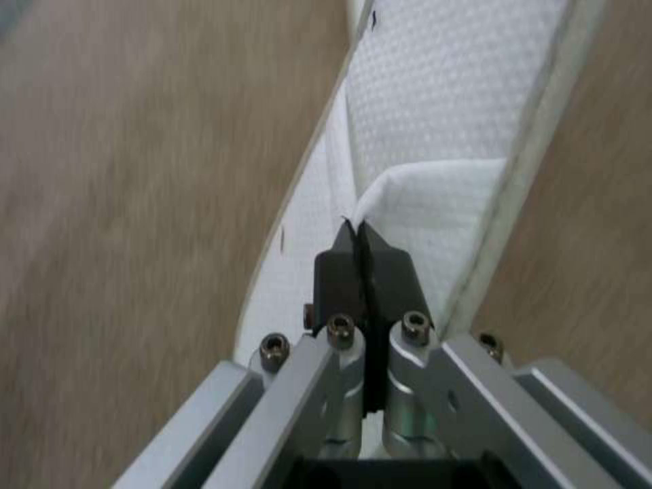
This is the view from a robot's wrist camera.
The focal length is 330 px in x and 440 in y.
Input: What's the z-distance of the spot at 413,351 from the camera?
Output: 3.6in
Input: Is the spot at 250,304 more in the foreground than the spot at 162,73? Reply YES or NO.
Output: YES
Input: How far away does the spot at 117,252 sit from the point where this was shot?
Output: 12.2in
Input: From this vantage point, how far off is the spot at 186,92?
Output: 14.0in
